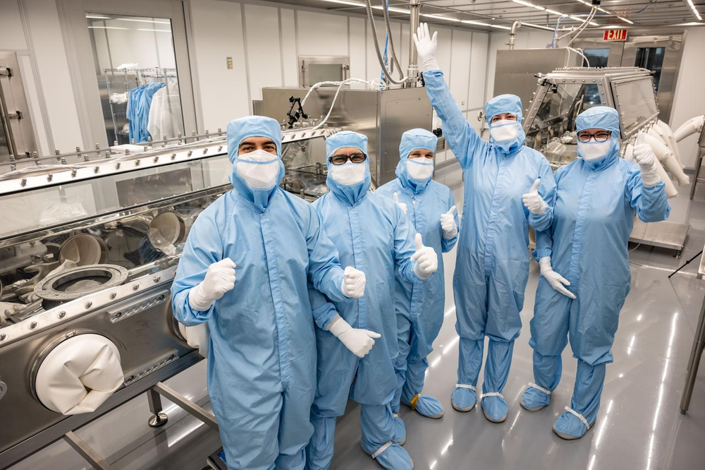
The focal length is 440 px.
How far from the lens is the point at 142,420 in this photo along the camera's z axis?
2.20 metres

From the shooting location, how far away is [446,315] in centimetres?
315

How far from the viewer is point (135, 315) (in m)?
1.44

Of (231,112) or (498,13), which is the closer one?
(231,112)

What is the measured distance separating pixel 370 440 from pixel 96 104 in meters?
3.02

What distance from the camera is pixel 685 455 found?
76.1 inches

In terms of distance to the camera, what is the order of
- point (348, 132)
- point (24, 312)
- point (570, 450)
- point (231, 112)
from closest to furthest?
point (24, 312)
point (348, 132)
point (570, 450)
point (231, 112)

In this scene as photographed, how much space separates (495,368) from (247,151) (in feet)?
5.18

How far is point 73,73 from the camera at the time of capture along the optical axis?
3086mm

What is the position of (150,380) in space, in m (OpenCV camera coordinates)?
(-0.70, 0.50, 1.54)

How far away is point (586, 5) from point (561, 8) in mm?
465

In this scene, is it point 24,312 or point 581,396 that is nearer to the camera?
point 24,312

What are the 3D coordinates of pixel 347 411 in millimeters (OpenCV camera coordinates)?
(-27, 893, 2250)

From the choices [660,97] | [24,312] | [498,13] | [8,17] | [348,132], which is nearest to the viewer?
[24,312]

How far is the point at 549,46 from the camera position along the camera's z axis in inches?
193

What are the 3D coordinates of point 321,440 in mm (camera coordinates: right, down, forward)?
(-120, 782, 1693)

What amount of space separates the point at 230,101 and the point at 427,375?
310cm

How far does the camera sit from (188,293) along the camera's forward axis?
1229 millimetres

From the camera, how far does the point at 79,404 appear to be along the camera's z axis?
4.19 feet

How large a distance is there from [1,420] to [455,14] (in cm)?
558

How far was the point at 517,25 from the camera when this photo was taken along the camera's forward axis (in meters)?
4.36

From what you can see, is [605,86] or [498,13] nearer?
[605,86]

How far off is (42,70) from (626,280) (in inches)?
142
